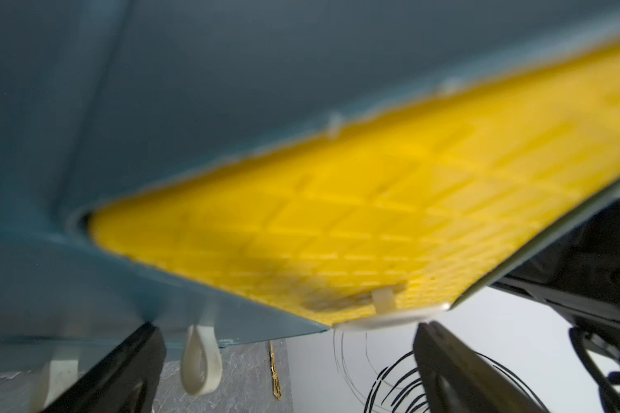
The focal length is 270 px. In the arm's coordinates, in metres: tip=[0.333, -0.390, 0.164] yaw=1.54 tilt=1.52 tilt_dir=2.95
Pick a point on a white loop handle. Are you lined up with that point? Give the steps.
White loop handle: at (200, 359)
Going straight down, the gripper lands at: (193, 350)
Error right in the picture ~ 0.004 m
Error up in the picture ~ -0.001 m
Picture right, in the arm's axes = (cos(yaw), sin(yaw)) = (cos(1.54), sin(1.54)) = (0.031, 1.000)
Picture up, in the arm's axes = (-sin(yaw), cos(yaw)) = (-1.000, 0.031)
Move = error right * picture right + error up * picture up = 0.004 * (0.031, 1.000) + (-0.001) * (-1.000, 0.031) = (0.001, 0.004) m
New position = tip + move = (0.333, -0.390) + (0.001, 0.004) = (0.334, -0.386) m
Length of the move = sqrt(0.001**2 + 0.004**2) = 0.004 m
Lined up (within 0.02 m)? 0.004 < 0.02, so yes
